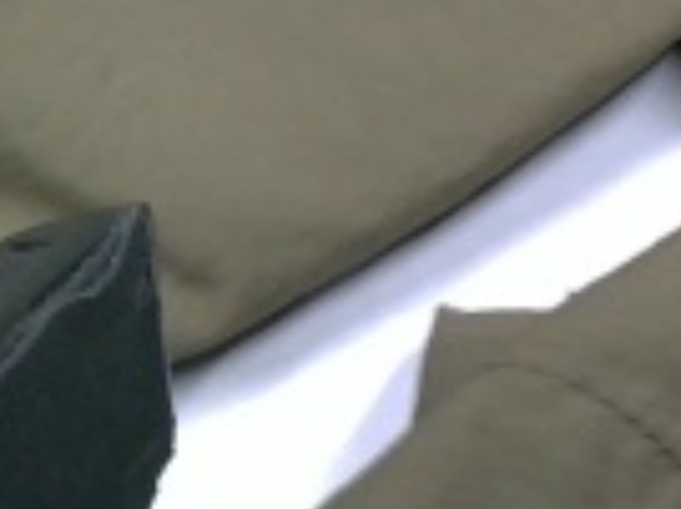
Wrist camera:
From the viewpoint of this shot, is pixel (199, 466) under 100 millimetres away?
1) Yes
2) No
2
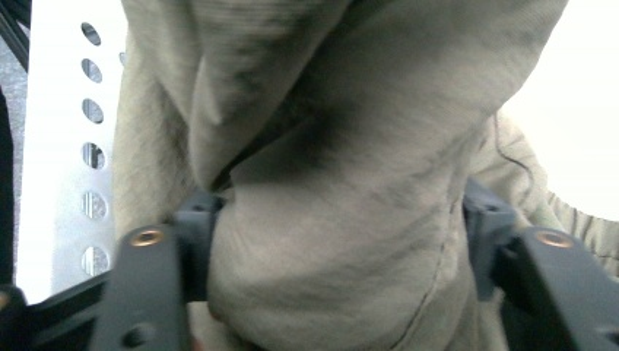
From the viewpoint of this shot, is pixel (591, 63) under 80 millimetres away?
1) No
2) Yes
1
